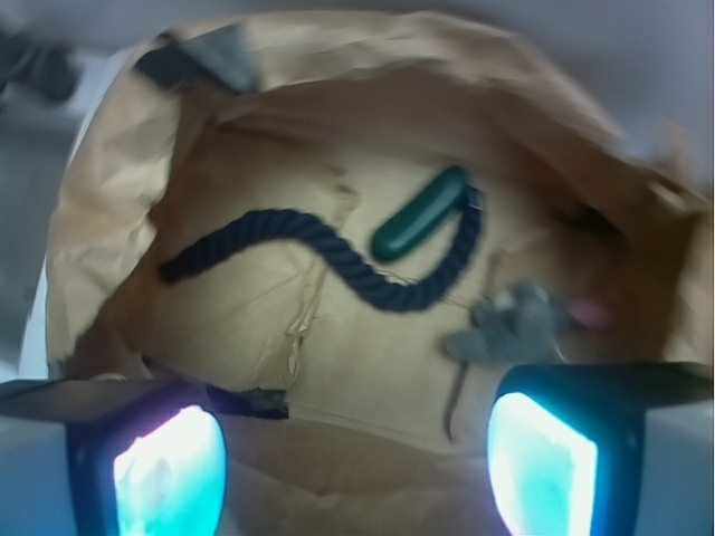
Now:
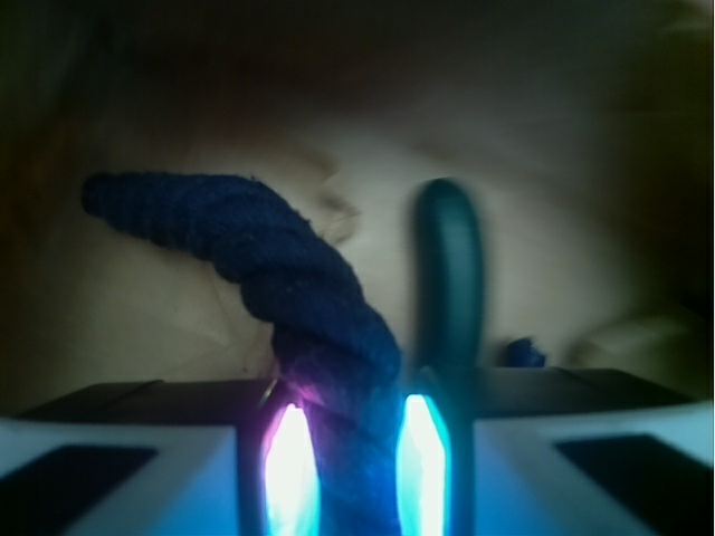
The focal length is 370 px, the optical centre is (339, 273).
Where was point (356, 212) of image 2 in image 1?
[358, 193]
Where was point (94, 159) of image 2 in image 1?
[207, 182]
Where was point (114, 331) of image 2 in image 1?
[232, 277]
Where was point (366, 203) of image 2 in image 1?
[362, 188]
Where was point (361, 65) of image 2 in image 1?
[350, 114]
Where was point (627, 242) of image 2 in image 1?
[516, 190]
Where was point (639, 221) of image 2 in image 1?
[521, 176]
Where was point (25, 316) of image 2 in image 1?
[177, 276]
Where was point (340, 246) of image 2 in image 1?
[351, 213]
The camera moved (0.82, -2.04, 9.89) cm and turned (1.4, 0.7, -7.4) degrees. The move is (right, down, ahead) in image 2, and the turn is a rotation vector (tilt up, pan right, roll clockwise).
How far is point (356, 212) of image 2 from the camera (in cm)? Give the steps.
In image 1: (358, 193)
Lens distortion: small
Without the rotation = (358, 193) rotated by (-1.4, -0.7, 7.4) degrees = (363, 205)
Parallax in x = 363 - 356 = 7 px, too small to triangulate
Depth by eye ≈ 12.3 cm
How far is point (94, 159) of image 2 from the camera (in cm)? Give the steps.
In image 1: (207, 182)
Lens distortion: too large to triangulate
Depth by eye ≈ 11.8 cm
